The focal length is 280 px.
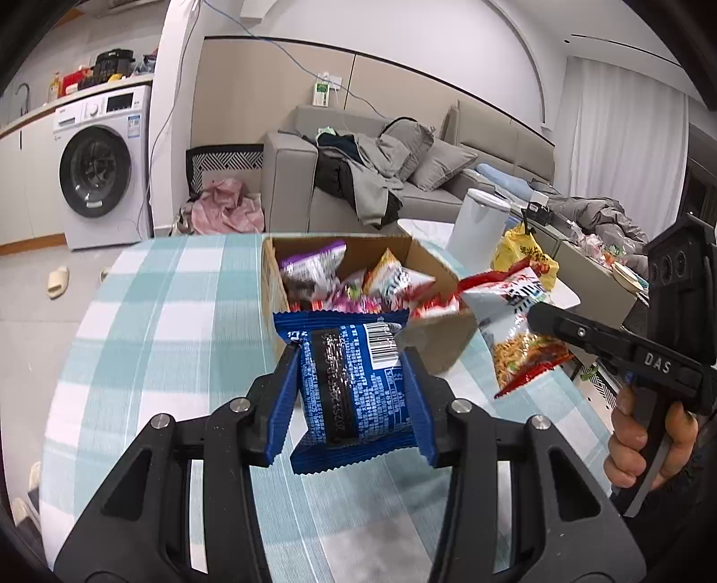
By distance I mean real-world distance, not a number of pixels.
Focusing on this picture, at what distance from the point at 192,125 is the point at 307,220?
1.23 meters

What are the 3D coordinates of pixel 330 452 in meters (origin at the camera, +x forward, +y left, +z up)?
(0.103, 0.009, -0.074)

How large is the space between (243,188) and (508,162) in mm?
2904

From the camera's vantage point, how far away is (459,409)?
0.07 meters

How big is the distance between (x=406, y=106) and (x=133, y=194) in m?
2.24

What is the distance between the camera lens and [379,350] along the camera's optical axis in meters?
0.12

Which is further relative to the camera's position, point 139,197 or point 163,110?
point 139,197

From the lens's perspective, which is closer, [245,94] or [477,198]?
[477,198]

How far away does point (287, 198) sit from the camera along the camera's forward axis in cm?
136.9

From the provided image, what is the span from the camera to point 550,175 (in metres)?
3.07

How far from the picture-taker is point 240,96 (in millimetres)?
1572

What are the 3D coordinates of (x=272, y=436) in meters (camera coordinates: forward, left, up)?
(0.067, 0.022, -0.044)

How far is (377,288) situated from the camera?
1.140 feet

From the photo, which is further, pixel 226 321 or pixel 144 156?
pixel 144 156

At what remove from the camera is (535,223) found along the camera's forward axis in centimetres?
120.1

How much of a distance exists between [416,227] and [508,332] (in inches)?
40.19

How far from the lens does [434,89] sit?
2.07 metres
